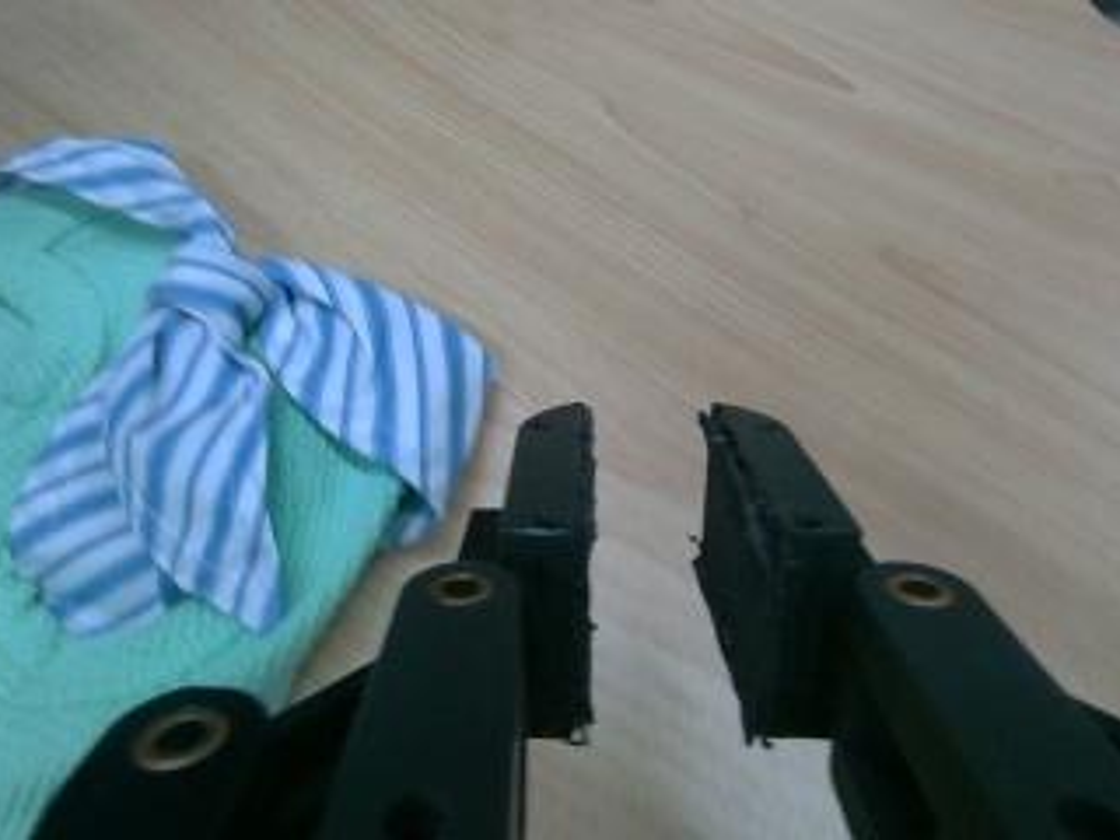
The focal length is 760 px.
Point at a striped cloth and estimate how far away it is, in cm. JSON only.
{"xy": [138, 516], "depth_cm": 14.6}
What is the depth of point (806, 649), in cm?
7.4
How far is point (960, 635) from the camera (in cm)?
6.3
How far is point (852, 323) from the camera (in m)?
0.19
